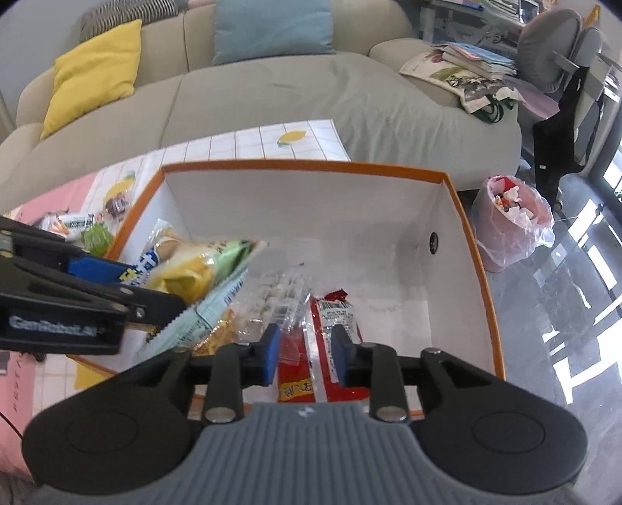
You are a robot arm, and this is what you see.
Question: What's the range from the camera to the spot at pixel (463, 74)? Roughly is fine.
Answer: It's 63 centimeters away.

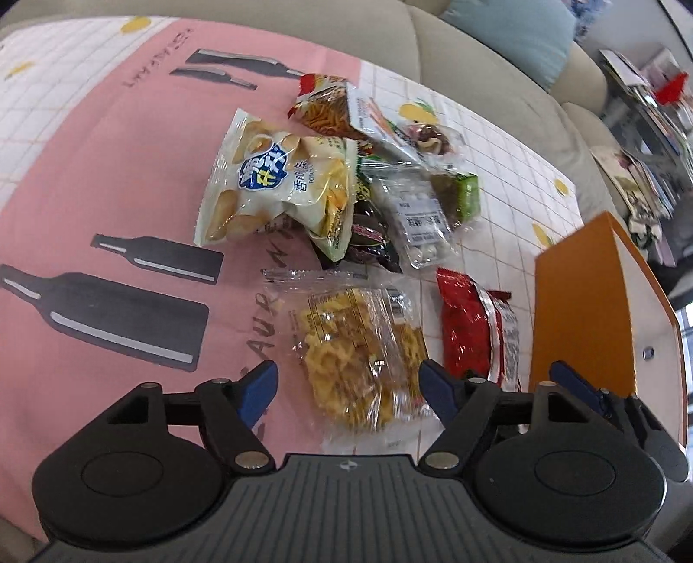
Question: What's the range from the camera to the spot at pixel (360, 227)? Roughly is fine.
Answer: It's 22 centimeters away.

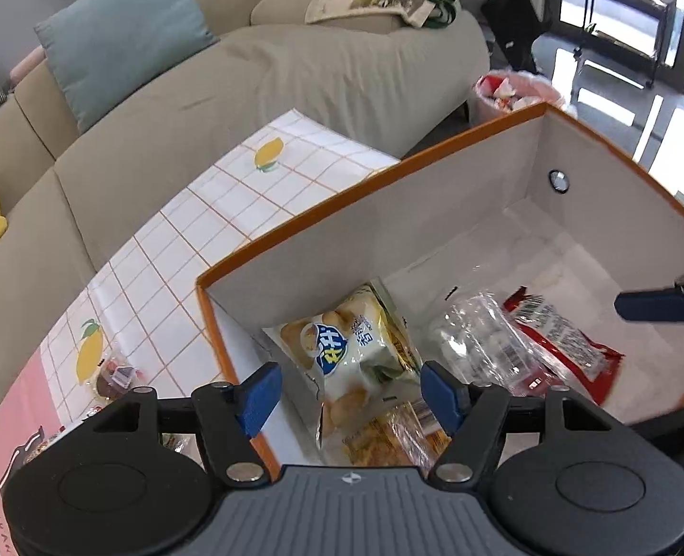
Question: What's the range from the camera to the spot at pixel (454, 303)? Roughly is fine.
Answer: It's 25 centimeters away.

